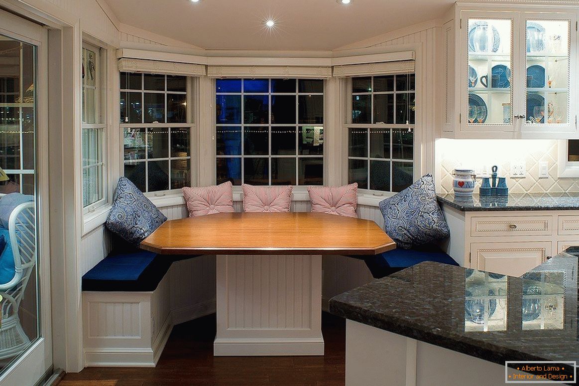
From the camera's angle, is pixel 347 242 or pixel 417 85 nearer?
pixel 347 242

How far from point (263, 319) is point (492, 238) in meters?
1.66

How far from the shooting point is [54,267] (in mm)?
3793

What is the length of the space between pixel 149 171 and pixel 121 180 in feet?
1.61

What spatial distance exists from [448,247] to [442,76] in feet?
4.25

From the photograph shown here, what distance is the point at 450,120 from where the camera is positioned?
466cm

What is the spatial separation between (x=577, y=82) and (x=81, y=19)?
11.5ft

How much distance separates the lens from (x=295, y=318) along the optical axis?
425 centimetres

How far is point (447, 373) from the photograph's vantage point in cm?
148

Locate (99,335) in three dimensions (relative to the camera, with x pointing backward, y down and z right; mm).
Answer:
(-4031, 914, -1219)

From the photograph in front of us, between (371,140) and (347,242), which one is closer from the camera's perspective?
(347,242)

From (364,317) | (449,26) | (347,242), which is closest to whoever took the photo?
(364,317)

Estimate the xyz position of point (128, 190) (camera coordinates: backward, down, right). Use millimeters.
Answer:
(-4629, -16, -1183)

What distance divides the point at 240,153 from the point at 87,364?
2.28 metres

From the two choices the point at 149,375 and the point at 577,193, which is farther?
the point at 577,193

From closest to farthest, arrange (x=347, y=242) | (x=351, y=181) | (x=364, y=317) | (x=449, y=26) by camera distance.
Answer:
1. (x=364, y=317)
2. (x=347, y=242)
3. (x=449, y=26)
4. (x=351, y=181)

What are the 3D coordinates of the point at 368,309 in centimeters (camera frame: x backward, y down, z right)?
(-160, 30, 20)

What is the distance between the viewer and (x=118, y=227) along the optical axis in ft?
14.5

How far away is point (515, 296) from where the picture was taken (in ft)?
5.65

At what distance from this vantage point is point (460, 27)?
452 cm

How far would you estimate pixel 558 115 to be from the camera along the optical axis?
4680mm

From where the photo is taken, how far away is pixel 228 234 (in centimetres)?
406

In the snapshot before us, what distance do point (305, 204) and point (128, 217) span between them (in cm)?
162
